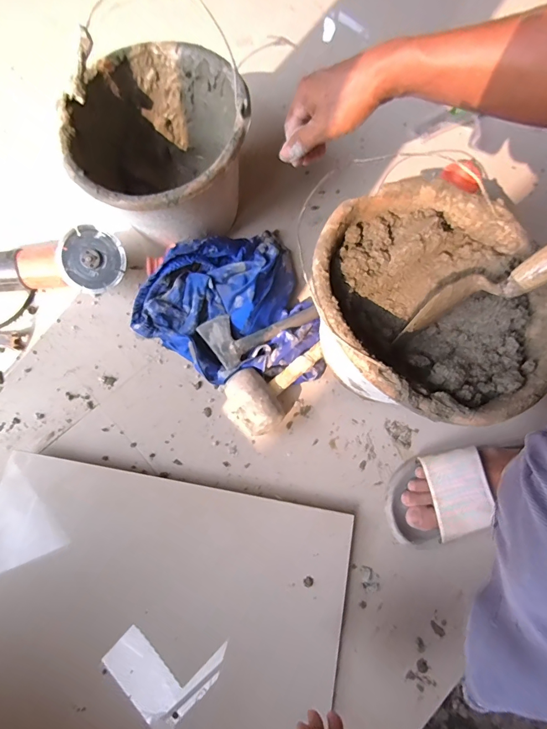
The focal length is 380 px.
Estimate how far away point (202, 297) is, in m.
0.57
